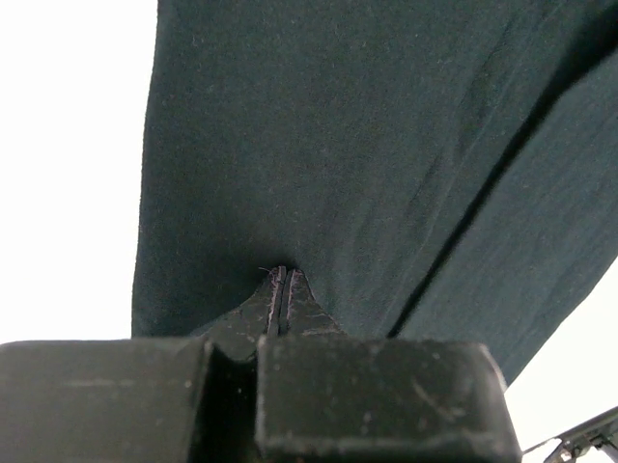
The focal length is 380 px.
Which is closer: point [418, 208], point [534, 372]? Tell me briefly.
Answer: Point [418, 208] is nearer the lens.
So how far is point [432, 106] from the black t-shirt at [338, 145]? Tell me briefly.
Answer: My estimate is 3.7 cm.
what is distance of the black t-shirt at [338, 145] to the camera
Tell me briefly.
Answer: About 12.6 cm.
